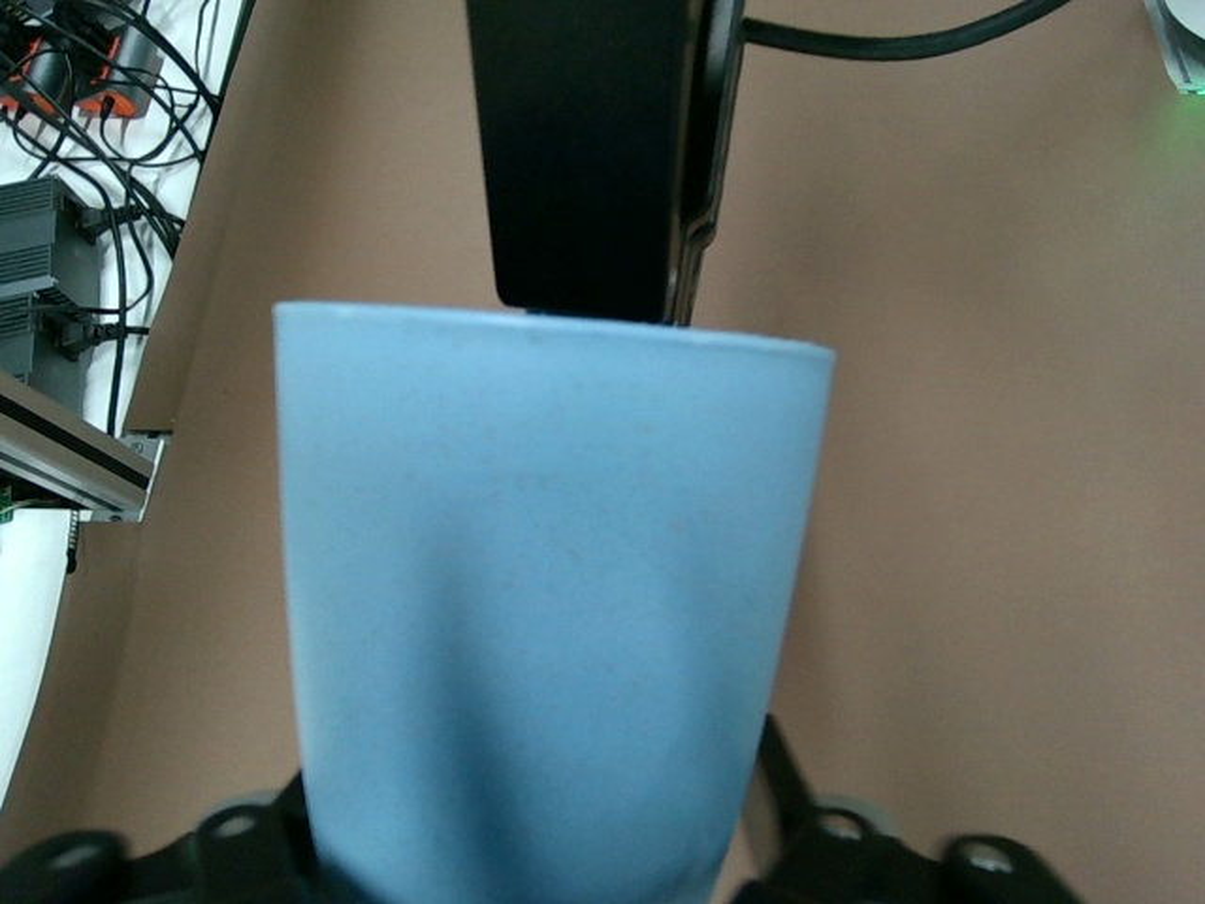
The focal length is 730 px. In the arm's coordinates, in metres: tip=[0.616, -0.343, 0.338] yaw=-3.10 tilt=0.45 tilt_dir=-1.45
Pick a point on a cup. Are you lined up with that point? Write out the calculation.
Cup: at (546, 601)
Where the gripper would land: (562, 736)
Gap right in the image ≈ 0.007 m (measured in the arm's xy plane; from this camera angle, the point appears left of the landing spot)
Gap up in the image ≈ 0.017 m
Image right, in the arm's axes = (cos(yaw), sin(yaw)) = (cos(-3.10), sin(-3.10)) = (-0.999, -0.042)
Image up, in the arm's axes = (-sin(yaw), cos(yaw)) = (0.042, -0.999)
Move = gap right · image right + gap up · image up = 0.007 · (-0.999, -0.042) + 0.017 · (0.042, -0.999) = (-0.006, -0.017) m
Target = tip + move = (0.616, -0.343) + (-0.006, -0.017) = (0.610, -0.360) m
Distance to move = √((-0.006)² + (-0.017)²) = 0.018 m
Lined up (within 0.02 m)? 0.018 < 0.02, so yes
